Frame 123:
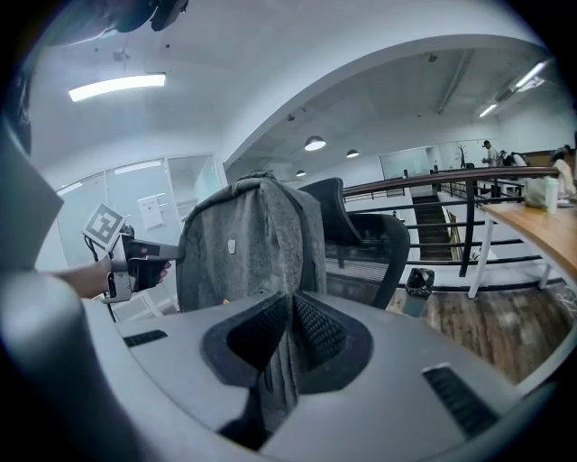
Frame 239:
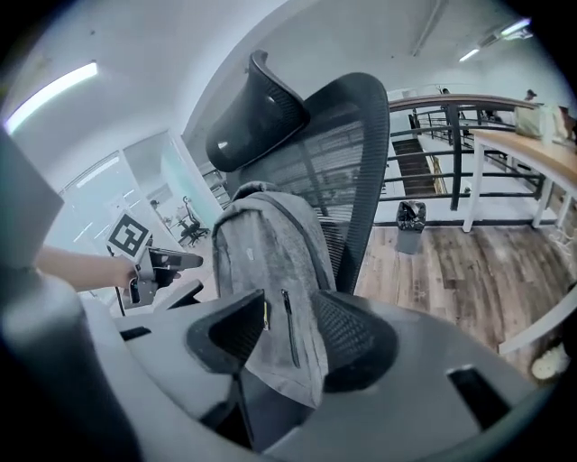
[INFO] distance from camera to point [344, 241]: 0.19 m.
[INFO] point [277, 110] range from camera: 0.16 m.
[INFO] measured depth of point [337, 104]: 0.15 m.
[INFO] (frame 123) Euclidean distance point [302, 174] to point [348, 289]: 7.16 m.
